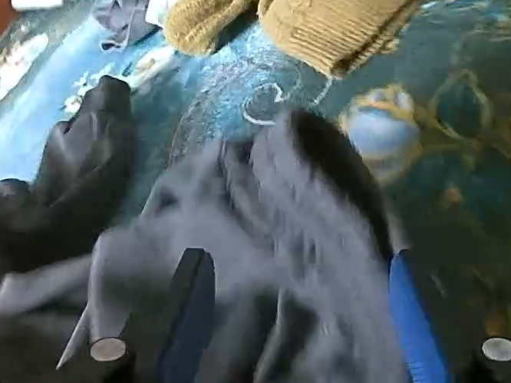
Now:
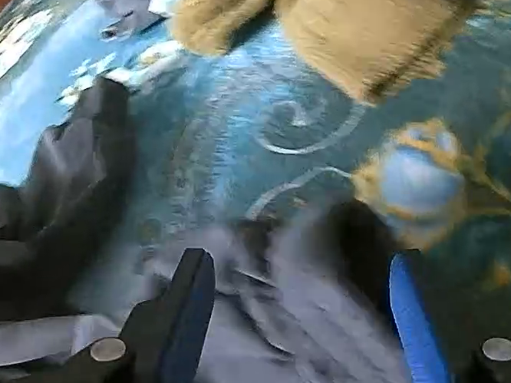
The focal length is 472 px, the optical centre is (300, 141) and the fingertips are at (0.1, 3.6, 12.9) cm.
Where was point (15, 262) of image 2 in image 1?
[32, 228]
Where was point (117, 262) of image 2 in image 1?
[121, 229]
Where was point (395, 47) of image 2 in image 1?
[357, 30]
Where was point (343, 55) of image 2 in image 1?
[314, 41]
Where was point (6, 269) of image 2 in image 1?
[25, 233]
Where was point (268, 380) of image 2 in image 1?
[256, 277]
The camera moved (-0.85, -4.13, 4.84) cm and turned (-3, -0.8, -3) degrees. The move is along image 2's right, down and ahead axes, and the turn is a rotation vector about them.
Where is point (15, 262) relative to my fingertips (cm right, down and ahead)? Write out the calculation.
Match in image 1: (32, 228)
Lens distortion: too large to triangulate
Depth ≈ 27.6 cm
Right of the camera ≈ -19.8 cm
Down from the camera ≈ 8.4 cm
From the fingertips = (right, down, depth) − fingertips = (-19.8, 8.4, 27.6) − (0.1, 3.6, 12.9) = (-19.9, 4.8, 14.7) cm
Between the fingers? no
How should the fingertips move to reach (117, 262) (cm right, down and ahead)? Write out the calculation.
Match in image 1: (121, 229)
Lens distortion: significant, but it mostly cancels in the depth
With the camera's turn undone = (121, 229) rotated by (3, 0.8, 3) degrees = (126, 194)
Parallax in y = 194 − 262 = -68 px
Pixels from centre = 194 − 141 = 53 px
Depth = (focal length × move down − pixels from centre × move ahead) ÷ parallax = (472 × (-4.13) − 53 × 4.84) ÷ (-68) = (-1949.36 − 256.52) ÷ (-68) = -2205.88 ÷ (-68) = 32.4 cm
Right of the camera ≈ -13.7 cm
Down from the camera ≈ 9.0 cm
From the fingertips = (right, down, depth) − fingertips = (-13.7, 9.0, 32.4) − (0.1, 3.6, 12.9) = (-13.8, 5.4, 19.5) cm
Between the fingers? no
